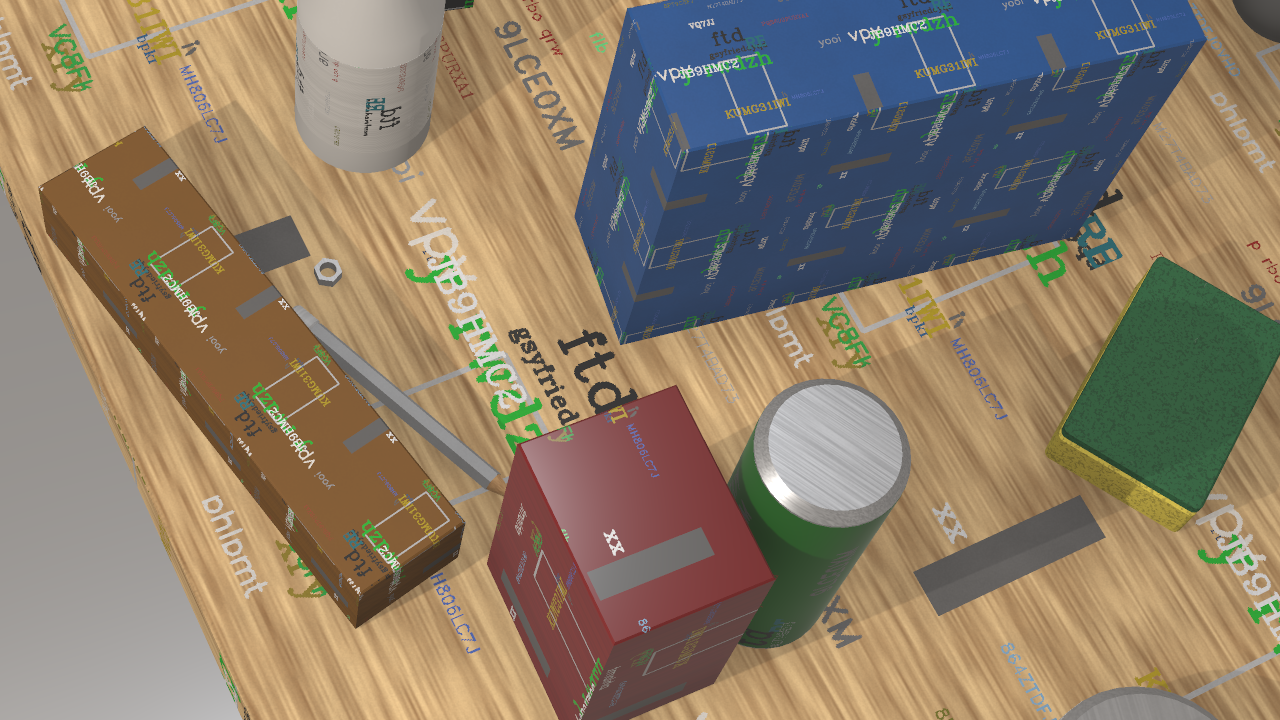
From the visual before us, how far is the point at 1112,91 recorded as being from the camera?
828 mm

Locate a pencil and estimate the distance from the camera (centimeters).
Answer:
(405, 407), 85.9 centimeters

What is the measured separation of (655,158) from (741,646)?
190mm

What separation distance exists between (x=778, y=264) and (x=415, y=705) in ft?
0.714

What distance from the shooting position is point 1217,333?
2.969 ft

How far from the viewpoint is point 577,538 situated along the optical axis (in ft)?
2.400

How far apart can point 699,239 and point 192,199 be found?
19.3 cm

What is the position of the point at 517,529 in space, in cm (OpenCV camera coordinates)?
(-4.3, 5.9, 78.3)

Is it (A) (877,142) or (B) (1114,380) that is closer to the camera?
(A) (877,142)

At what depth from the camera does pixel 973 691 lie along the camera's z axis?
853mm

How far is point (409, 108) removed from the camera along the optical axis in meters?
0.877

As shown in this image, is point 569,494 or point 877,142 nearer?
point 569,494

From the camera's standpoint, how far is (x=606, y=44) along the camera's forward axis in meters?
0.954

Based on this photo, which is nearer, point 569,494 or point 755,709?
point 569,494

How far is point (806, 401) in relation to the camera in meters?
0.744

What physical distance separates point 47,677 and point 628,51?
82.8cm

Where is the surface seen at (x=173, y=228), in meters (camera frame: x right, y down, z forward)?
(-0.175, -0.049, 0.844)

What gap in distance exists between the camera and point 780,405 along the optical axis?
74.3 cm
